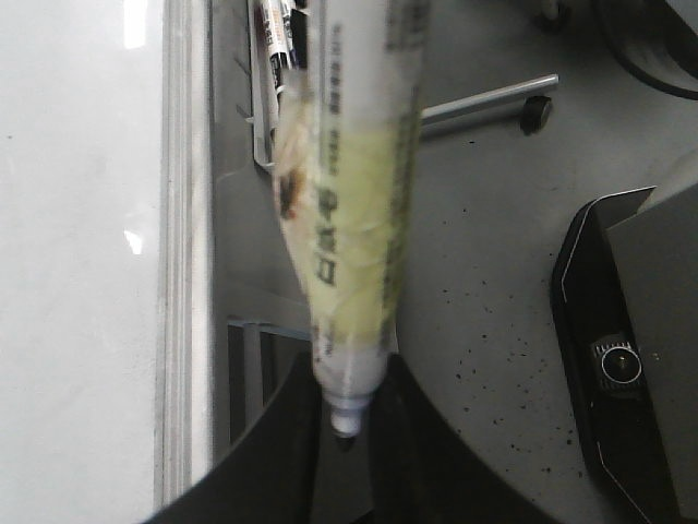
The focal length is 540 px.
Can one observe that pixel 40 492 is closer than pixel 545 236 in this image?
Yes

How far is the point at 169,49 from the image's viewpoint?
0.758 feet

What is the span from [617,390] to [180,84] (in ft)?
2.507

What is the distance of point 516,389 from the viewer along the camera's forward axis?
961 mm

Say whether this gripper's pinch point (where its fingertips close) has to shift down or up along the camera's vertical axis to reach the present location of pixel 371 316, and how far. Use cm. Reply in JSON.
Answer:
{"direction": "up", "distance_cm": 1.9}

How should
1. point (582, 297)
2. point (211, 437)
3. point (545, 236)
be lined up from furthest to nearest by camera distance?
point (545, 236)
point (582, 297)
point (211, 437)

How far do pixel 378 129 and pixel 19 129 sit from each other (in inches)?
6.71

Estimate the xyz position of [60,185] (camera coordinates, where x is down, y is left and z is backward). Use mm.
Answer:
(-20, 104, -195)

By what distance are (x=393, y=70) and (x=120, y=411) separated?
0.159m

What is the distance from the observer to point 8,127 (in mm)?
192

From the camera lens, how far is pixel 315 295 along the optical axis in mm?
96

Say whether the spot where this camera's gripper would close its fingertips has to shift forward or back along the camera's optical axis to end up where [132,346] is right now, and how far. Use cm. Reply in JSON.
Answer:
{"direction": "forward", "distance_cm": 7.3}

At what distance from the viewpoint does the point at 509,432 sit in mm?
949

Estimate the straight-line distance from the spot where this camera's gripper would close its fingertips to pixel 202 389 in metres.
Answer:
0.094

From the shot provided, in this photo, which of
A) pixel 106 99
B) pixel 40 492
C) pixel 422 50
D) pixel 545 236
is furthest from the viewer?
pixel 545 236

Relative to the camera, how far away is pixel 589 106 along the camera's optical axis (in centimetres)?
105.0

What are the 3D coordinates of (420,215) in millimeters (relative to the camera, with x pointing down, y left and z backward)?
(-51, -145, -1100)

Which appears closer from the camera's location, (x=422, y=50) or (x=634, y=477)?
(x=422, y=50)

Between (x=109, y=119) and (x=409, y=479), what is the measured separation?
0.620 ft

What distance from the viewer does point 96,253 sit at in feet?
0.634

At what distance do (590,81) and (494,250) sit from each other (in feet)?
1.259

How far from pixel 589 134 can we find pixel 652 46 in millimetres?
212

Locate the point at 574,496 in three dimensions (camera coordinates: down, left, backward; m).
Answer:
(0.423, -0.372, -0.899)

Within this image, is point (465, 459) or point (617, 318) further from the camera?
point (617, 318)

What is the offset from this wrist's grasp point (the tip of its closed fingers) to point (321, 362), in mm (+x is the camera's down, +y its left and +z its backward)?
(-9, 5, 11)

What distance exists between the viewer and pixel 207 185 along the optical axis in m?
0.216

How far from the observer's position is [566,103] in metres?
1.065
